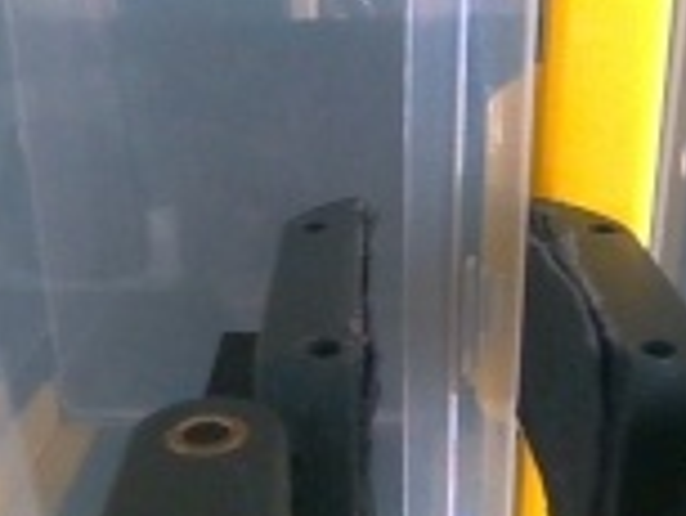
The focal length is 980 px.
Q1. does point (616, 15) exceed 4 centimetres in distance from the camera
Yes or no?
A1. yes

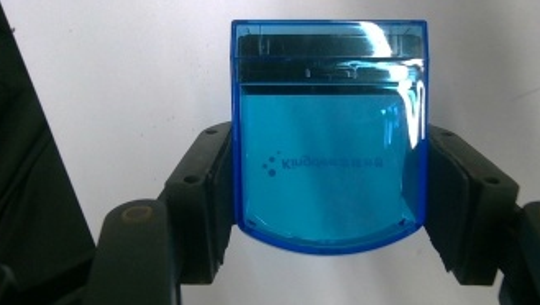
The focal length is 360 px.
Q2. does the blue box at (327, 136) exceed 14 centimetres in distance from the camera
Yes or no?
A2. no

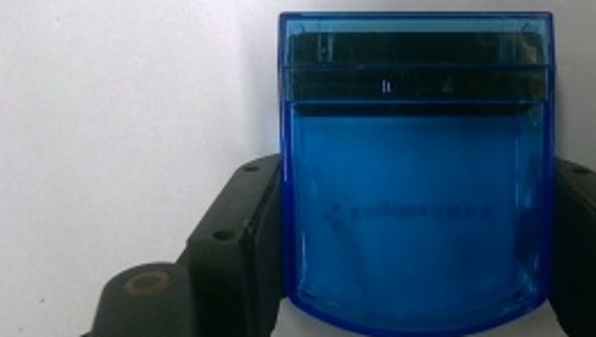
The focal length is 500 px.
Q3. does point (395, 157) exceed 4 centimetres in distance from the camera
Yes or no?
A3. yes

